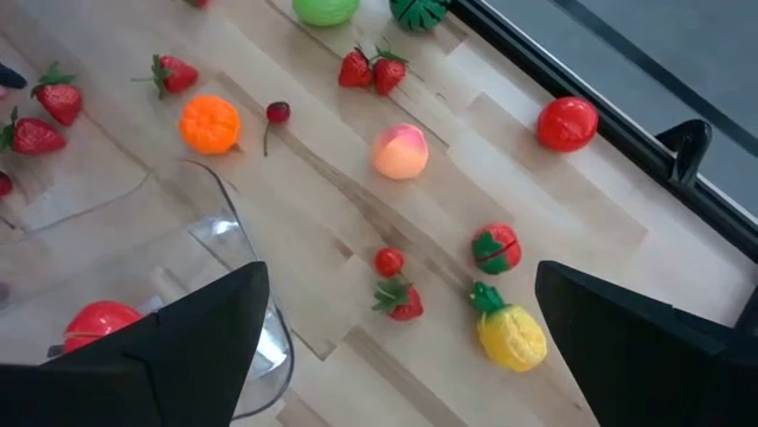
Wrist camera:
<question>If the red strawberry at 59,95 were turned to face the yellow toy pineapple, would it be facing to the left or right in the photo?</question>
<answer>right</answer>
<question>Pushing the yellow toy pineapple in a straight line until it touches the red strawberry at 59,95: which way does the yellow toy pineapple travel in the camera's view, left or right?</question>
<answer>left</answer>
